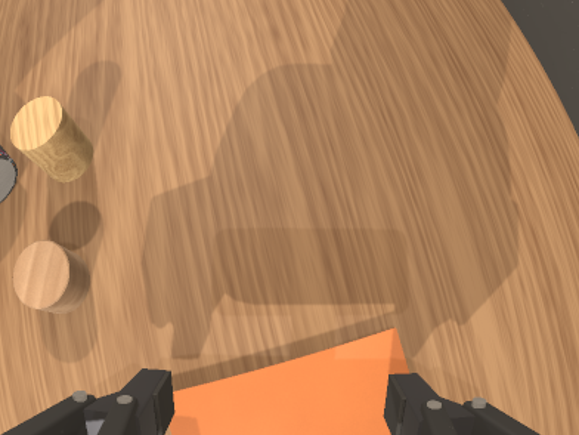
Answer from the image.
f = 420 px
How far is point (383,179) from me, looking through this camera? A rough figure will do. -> 19 centimeters
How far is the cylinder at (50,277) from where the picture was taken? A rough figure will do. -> 15 centimeters
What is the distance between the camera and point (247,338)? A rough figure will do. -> 16 centimeters
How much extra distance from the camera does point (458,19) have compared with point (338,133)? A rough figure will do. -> 3 centimeters
